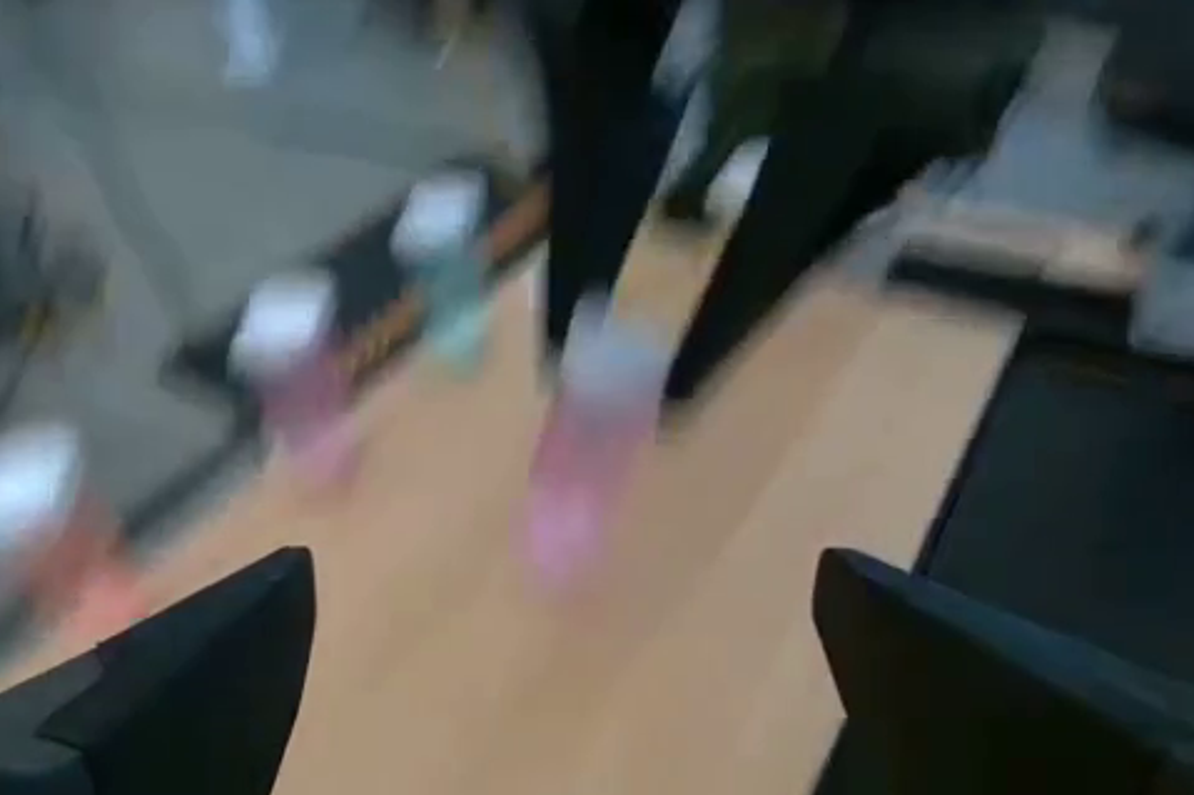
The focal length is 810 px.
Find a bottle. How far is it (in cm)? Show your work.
Pixel: (434, 228)
Edge pixels: (410, 273), (485, 272)
Size in pixels = √((485 − 410)² + (273 − 272)²) = 75 px
Physical size ≈ 2.8 cm
Distance = focal length × physical size ÷ size in pixels = 810 × 2.8 ÷ 75 = 30.2 cm
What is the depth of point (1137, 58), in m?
0.109
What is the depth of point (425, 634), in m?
0.225
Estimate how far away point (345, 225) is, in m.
2.706
